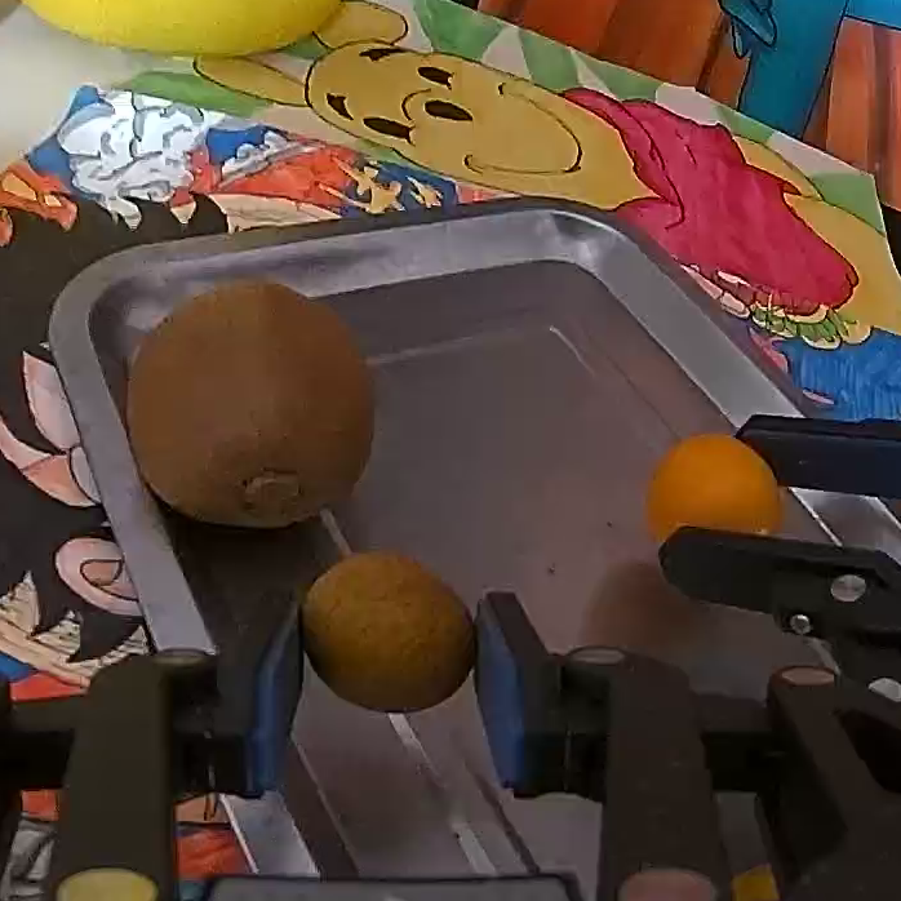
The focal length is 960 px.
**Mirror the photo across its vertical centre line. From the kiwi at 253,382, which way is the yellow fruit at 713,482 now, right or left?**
left

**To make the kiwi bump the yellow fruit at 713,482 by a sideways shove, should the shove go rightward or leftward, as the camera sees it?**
rightward

